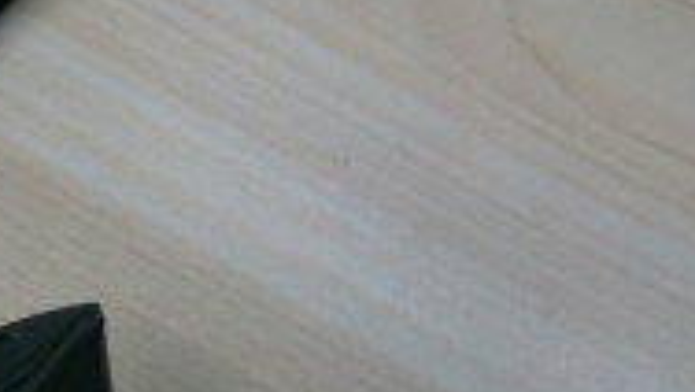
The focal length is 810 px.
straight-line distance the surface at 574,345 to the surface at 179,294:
5.9 centimetres.
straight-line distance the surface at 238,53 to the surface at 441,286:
5.8 centimetres.
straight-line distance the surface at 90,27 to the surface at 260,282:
6.4 centimetres.
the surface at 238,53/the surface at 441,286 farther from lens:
The surface at 238,53.
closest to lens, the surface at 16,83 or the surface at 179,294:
The surface at 179,294.
